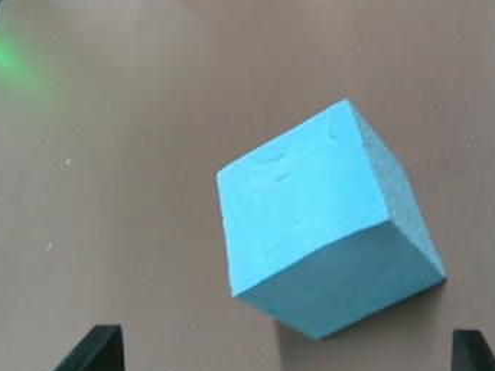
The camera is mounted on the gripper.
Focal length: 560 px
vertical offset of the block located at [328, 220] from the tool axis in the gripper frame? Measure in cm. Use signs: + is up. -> 2.9
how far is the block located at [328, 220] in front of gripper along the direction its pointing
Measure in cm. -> 3.0
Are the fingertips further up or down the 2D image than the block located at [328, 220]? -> down
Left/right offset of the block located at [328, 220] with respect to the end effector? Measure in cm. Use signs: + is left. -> -1.1
